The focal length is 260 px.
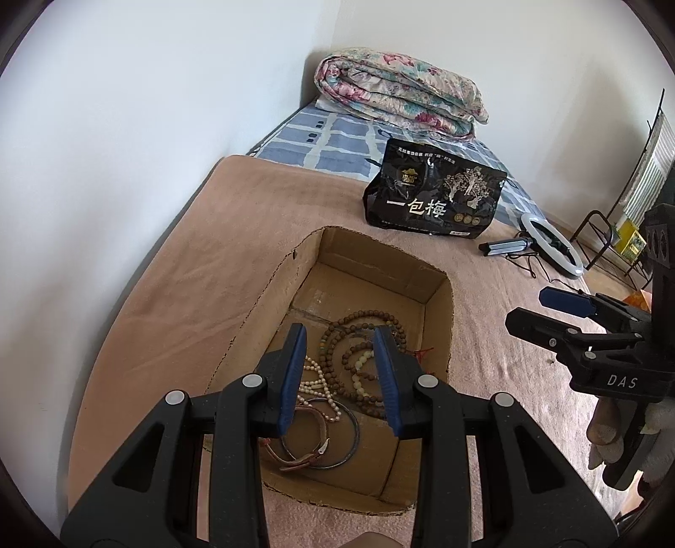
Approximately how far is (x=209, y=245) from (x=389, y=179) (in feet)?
0.90

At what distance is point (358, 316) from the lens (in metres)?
0.28

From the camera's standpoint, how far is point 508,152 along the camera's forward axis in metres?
1.34

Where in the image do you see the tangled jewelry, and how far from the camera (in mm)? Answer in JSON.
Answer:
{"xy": [338, 380], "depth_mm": 234}

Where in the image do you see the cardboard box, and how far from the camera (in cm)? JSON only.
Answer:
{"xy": [439, 304], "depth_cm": 28.3}

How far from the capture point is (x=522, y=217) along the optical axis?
0.59 m

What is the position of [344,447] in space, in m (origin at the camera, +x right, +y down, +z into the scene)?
(0.005, 0.162, 0.191)

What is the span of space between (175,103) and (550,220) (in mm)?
2367

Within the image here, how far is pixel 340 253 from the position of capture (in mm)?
320

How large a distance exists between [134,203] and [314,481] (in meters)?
0.36

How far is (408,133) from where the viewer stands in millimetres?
922

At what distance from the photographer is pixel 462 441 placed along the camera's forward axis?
0.05 meters

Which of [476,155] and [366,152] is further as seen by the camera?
[476,155]

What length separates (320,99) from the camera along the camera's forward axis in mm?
892

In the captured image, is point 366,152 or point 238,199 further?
point 366,152

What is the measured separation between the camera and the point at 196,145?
13.79 inches

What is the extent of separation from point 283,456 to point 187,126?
436mm

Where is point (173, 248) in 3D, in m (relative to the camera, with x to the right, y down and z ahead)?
(-0.222, -0.023, 0.299)

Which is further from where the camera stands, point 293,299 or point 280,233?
point 280,233
